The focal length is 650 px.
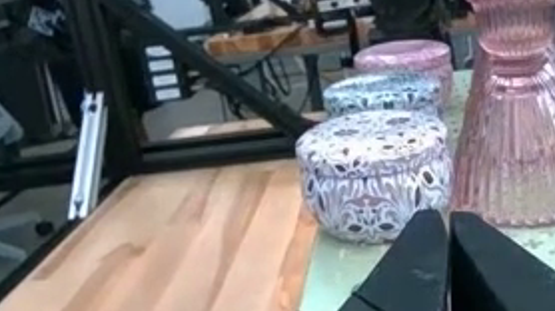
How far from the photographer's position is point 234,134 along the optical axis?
843mm

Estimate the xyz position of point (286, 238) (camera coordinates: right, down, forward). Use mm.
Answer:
(11, 73, 583)

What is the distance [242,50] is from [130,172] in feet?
3.286

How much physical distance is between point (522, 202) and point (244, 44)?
1.559 metres

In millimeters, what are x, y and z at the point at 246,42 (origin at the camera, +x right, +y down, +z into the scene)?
(-74, -300, 1761)

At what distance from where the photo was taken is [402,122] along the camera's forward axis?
0.274m

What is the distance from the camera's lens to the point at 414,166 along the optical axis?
253mm

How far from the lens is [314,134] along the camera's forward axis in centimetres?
28.1

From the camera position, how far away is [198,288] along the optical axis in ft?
1.741

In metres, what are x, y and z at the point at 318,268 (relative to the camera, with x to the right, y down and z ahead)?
(0.016, 0.042, 0.247)

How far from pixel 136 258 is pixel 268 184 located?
16.6 cm

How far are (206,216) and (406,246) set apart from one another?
0.581 meters

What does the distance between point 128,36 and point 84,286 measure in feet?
1.084

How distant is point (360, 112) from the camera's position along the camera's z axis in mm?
294

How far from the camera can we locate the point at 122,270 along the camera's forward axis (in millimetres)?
588

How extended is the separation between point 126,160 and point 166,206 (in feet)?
0.436

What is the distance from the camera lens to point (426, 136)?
0.261 meters

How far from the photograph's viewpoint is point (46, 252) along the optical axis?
652 millimetres
